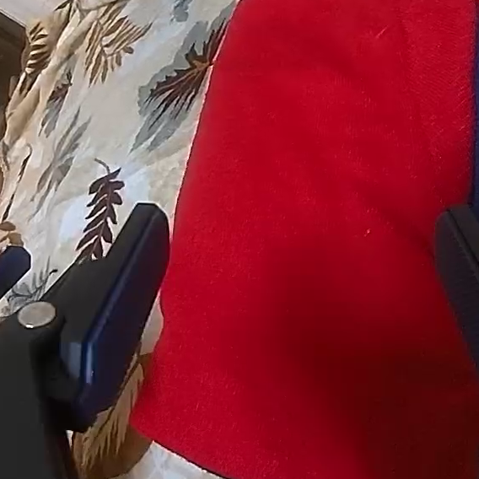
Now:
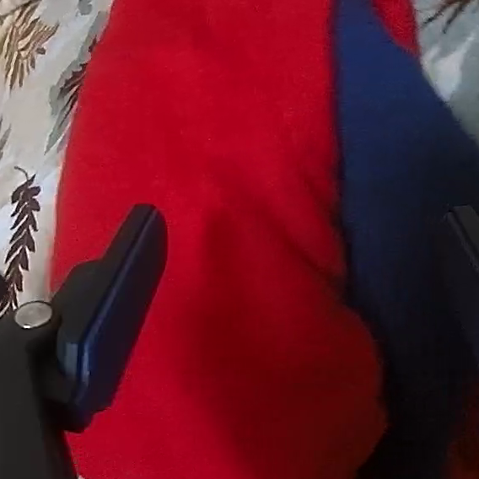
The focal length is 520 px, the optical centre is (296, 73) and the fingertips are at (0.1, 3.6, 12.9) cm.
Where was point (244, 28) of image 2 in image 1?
[377, 64]
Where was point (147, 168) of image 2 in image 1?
[273, 180]
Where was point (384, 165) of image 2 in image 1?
out of view
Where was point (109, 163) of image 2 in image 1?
[233, 172]
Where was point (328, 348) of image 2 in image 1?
[447, 347]
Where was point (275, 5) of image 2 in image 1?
[412, 48]
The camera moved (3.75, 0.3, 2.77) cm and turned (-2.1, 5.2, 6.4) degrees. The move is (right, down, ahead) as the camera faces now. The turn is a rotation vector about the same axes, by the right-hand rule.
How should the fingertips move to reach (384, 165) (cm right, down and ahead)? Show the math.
Same point in image 1: out of view, so can't triangulate
Depth by eye ≈ 13.7 cm
Right of the camera = (x − centre x) × depth / focal length = (384 − 296) × 13.7 / 520 = 2.3 cm
Down from the camera = (y − centre y) × depth / focal length = (165 − 73) × 13.7 / 520 = 2.4 cm
Offset = (right, down, depth) − fingertips = (2.3, 2.4, 13.7) − (0.1, 3.6, 12.9) = (2.2, -1.2, 0.8) cm
Is that point where the fingertips would close? maybe
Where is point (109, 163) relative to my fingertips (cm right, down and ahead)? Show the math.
Same point in image 1: (233, 172)
Lens distortion: too large to triangulate
Depth by eye ≈ 18.9 cm
Right of the camera ≈ -7.2 cm
Down from the camera ≈ 3.5 cm
Offset = (right, down, depth) − fingertips = (-7.2, 3.5, 18.9) − (0.1, 3.6, 12.9) = (-7.3, -0.1, 6.0) cm
Is that point where the fingertips would close? no
